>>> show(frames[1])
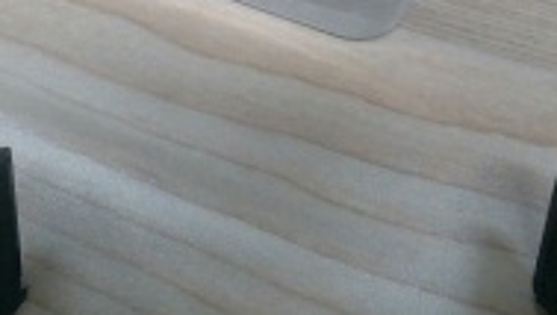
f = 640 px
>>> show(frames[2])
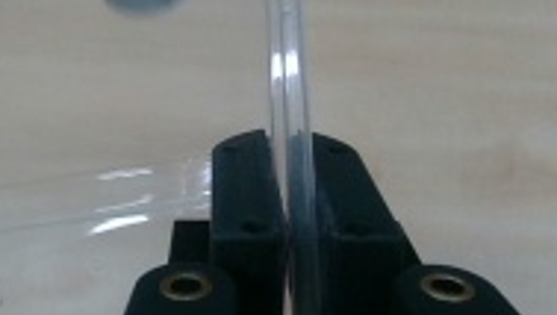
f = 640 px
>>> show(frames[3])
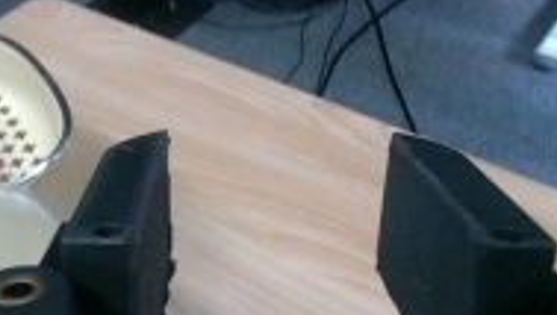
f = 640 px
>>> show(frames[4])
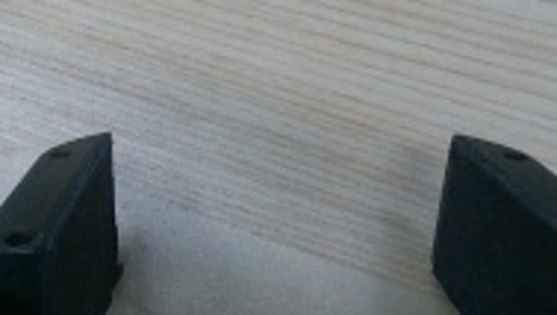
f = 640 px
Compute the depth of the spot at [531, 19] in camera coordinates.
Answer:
about 5.6 inches
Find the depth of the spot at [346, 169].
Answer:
about 4.8 inches
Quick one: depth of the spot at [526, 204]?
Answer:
about 3.0 inches
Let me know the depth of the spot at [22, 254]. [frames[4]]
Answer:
about 2.5 inches
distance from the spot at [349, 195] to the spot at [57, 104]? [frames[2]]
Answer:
about 8.6 inches
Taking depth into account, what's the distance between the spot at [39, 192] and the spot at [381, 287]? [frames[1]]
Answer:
about 2.3 inches
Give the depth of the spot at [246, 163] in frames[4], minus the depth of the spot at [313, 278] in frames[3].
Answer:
-10.9 inches
